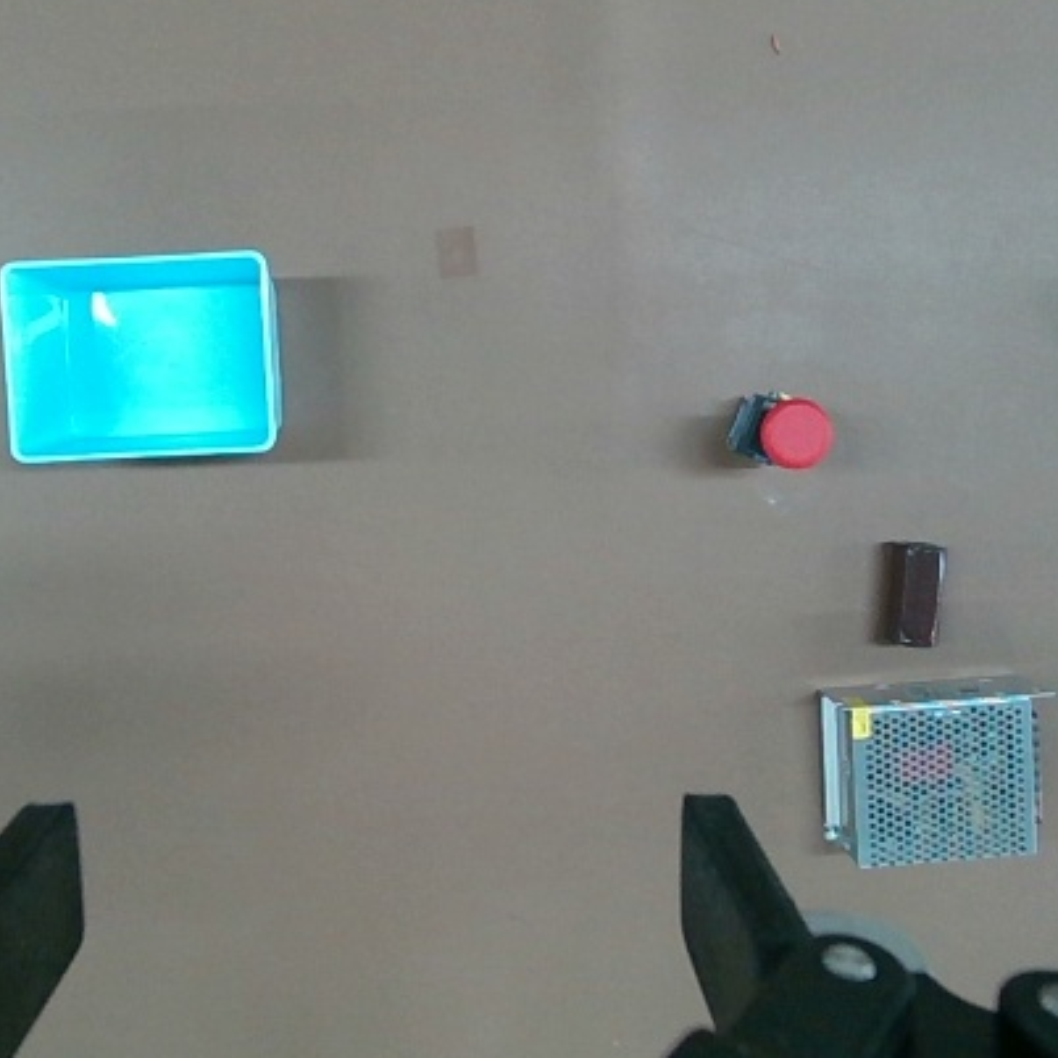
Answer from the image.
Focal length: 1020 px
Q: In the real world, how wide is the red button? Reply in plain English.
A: Best guess: 1.5 inches.
